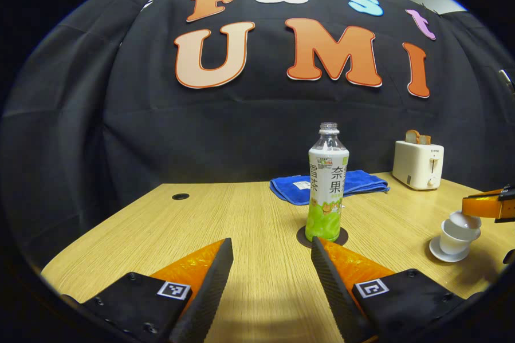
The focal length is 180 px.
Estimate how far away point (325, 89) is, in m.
0.551
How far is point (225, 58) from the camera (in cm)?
50.6
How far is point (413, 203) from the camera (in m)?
0.366
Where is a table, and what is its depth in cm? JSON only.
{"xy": [223, 222], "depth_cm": 36.3}
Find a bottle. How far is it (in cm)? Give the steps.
Pixel: (327, 190)
Edge pixels: (310, 181), (344, 183)
Apparent span = sqrt((344 - 310)^2 + (183 - 181)^2) = 34 px
Physical span ≈ 5.1 cm
Depth = focal length * physical span / apparent span = 180 * 5.1 / 34 = 27.0 cm
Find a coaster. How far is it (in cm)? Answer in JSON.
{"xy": [302, 236], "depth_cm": 30.5}
